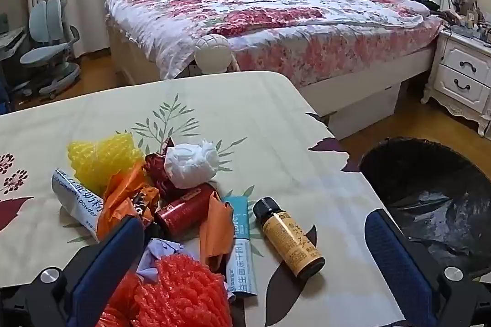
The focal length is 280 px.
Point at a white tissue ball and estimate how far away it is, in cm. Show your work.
Pixel: (190, 164)
Edge pixels: (163, 169), (219, 161)
Apparent size = √((219 − 163)² + (169 − 161)²) = 57 px
Real size ≈ 4.6 cm
Distance = focal length × real size ÷ apparent size = 280 × 4.6 ÷ 57 = 22.6 cm
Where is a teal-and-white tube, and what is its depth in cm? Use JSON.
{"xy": [242, 241], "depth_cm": 19.7}
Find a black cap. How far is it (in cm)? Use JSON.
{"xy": [268, 207], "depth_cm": 21.3}
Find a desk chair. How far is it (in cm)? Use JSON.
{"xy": [50, 45], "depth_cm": 192.1}
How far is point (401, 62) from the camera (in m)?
1.30
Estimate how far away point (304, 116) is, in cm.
36.3
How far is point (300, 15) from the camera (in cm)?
91.3
